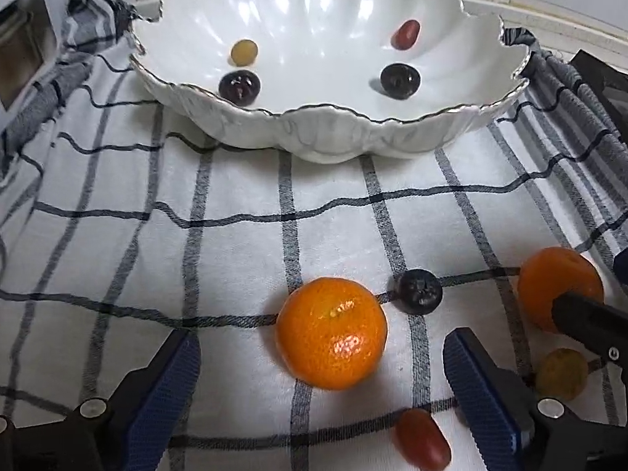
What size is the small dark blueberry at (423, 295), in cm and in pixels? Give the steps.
Real size ≈ 2.2 cm
Endpoints: (406, 271), (433, 310)
Size in pixels = √((433 − 406)² + (310 − 271)²) = 47 px
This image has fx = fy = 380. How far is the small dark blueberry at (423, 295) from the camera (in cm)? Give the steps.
Distance = focal length × real size ÷ size in pixels = 380 × 2.2 ÷ 47 = 17.8 cm
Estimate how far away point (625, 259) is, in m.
0.148
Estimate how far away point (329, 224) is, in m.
0.205
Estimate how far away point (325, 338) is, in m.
0.133
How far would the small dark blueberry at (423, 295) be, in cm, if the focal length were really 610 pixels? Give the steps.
Distance = focal length × real size ÷ size in pixels = 610 × 2.2 ÷ 47 = 28.6 cm
